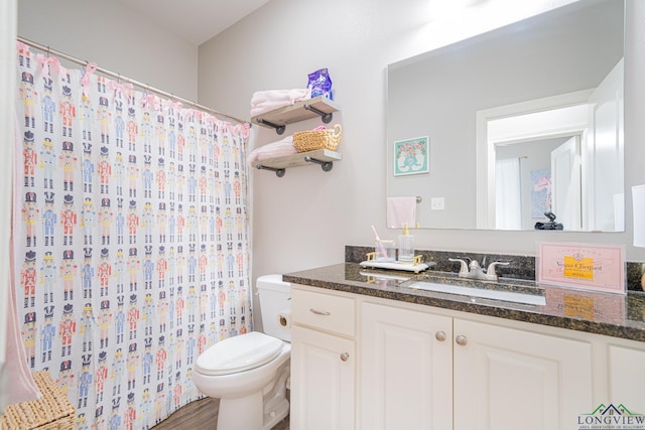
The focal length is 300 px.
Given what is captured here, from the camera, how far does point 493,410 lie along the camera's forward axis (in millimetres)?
901

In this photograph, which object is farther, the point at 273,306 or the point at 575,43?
the point at 273,306

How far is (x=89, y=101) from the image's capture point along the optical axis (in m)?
1.50

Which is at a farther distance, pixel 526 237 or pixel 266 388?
pixel 266 388

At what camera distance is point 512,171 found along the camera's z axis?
1372 mm

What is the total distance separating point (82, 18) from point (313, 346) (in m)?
2.61

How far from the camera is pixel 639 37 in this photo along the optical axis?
1.13 m

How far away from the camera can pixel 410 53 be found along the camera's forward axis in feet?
5.39

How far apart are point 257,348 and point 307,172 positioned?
43.8 inches

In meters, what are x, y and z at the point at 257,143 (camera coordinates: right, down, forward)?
(-0.50, -0.55, 2.33)

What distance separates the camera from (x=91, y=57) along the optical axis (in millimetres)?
2104

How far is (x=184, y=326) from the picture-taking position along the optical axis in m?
1.88

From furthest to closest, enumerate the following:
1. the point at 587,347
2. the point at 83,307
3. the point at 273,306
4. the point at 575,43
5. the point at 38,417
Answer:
the point at 273,306
the point at 83,307
the point at 575,43
the point at 38,417
the point at 587,347

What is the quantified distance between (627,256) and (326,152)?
54.2 inches

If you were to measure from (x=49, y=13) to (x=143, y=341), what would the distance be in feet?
7.01

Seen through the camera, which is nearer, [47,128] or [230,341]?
[47,128]

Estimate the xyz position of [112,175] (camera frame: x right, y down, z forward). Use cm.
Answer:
(-110, -20, 158)

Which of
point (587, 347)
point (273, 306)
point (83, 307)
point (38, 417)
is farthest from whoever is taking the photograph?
point (273, 306)

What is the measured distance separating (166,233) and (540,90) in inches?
80.2

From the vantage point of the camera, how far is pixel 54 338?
1384 mm

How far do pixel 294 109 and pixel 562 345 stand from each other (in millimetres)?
1655

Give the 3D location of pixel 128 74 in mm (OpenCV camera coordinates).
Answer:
(-1480, -1076, 2307)

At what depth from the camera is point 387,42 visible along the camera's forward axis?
172cm
